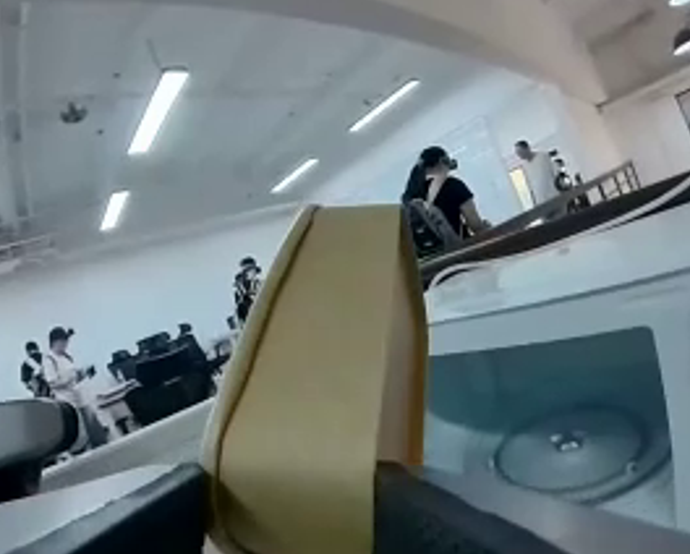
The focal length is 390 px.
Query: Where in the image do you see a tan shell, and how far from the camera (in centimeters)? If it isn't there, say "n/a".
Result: (x=312, y=393), 9.9 centimetres
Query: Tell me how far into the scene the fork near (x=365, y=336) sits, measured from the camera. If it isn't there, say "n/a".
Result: n/a
